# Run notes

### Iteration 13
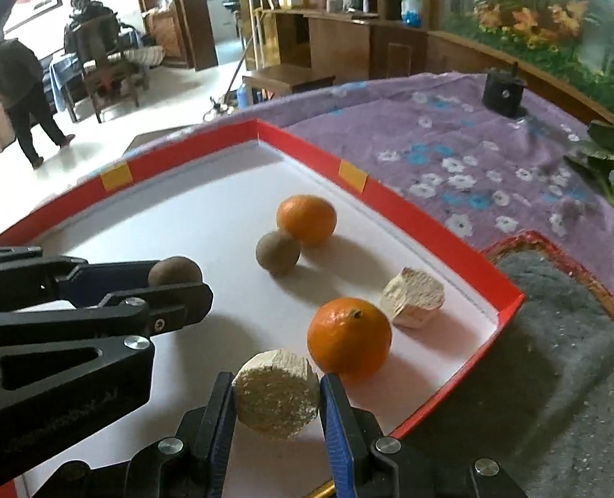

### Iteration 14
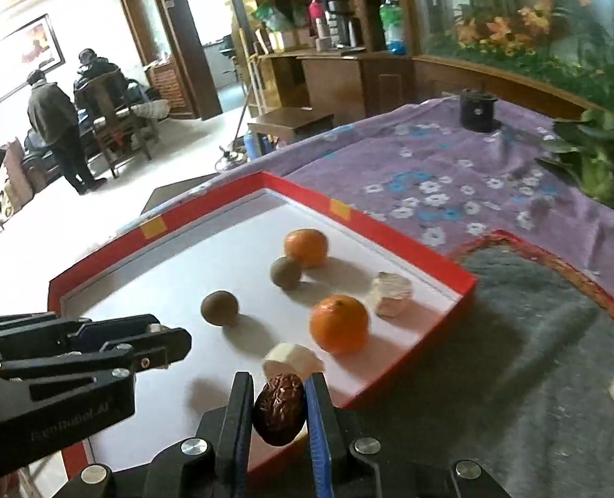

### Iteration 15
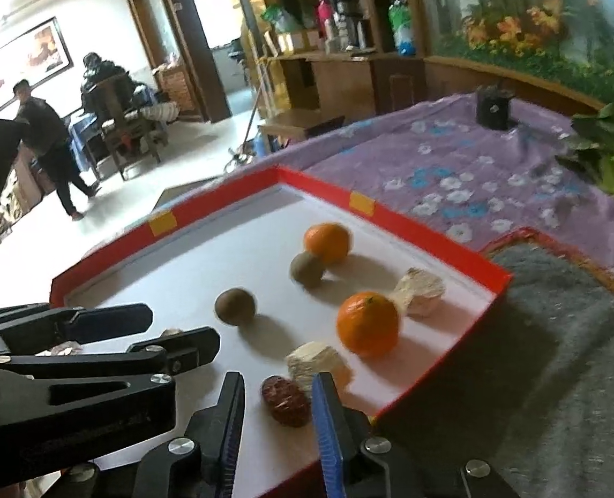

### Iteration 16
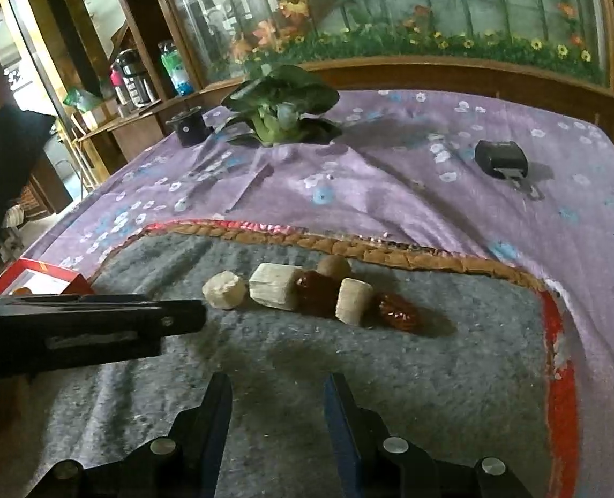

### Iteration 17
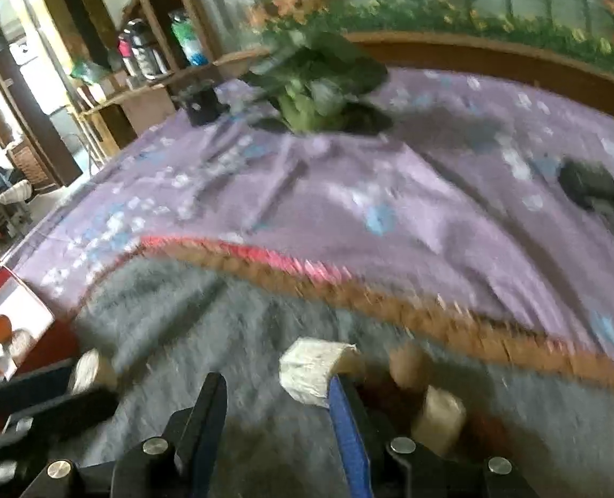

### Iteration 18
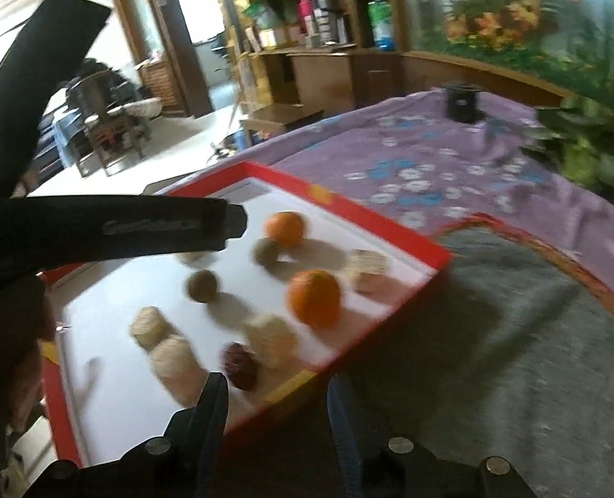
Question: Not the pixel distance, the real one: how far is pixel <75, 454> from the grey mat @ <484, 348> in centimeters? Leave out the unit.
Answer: 25.4

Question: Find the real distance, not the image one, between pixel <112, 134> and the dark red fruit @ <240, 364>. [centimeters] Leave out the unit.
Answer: 339.8

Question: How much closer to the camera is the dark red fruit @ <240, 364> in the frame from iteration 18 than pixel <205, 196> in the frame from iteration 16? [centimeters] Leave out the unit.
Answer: 20.9

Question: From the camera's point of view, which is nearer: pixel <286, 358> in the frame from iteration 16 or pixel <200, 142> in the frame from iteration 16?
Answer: pixel <286, 358> in the frame from iteration 16

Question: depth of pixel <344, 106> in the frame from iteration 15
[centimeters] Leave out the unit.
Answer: 160.1

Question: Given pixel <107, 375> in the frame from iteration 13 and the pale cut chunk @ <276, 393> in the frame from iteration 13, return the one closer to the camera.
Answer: pixel <107, 375> in the frame from iteration 13

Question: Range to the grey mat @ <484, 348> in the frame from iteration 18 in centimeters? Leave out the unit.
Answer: 17.6

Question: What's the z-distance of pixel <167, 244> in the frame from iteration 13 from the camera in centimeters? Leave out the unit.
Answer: 19.6

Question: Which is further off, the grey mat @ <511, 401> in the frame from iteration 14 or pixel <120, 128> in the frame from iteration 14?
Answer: pixel <120, 128> in the frame from iteration 14

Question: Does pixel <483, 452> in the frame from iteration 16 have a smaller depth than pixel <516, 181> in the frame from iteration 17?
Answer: Yep.

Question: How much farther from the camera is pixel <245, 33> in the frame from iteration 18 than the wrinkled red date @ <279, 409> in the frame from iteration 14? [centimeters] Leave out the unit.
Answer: 165.0

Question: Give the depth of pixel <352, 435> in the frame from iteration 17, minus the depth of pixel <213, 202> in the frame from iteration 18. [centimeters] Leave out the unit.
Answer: -3.1

